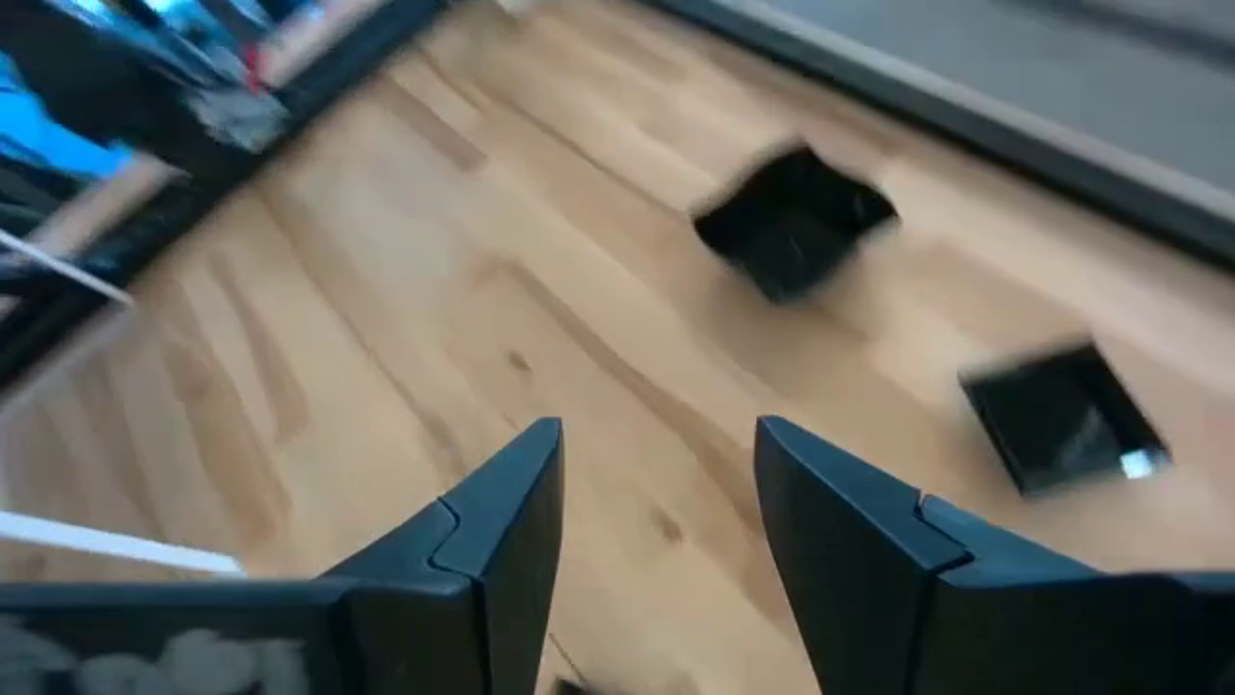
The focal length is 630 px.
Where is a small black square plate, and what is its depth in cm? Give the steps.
Pixel: (1070, 431)
Opposite edges: (1047, 356), (1079, 475)
Apparent size = √((1079 − 1047)² + (475 − 356)²) = 123 px
Real size ≈ 5.7 cm
Distance from the camera = focal length × real size ÷ apparent size = 630 × 5.7 ÷ 123 = 29.2 cm
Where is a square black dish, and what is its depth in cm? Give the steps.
Pixel: (786, 228)
Opposite edges: (737, 267), (843, 174)
Apparent size = √((843 − 737)² + (267 − 174)²) = 141 px
Real size ≈ 7.9 cm
Distance from the camera = focal length × real size ÷ apparent size = 630 × 7.9 ÷ 141 = 35.3 cm
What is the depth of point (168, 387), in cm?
49.7
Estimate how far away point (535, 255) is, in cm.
44.0
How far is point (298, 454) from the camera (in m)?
0.426
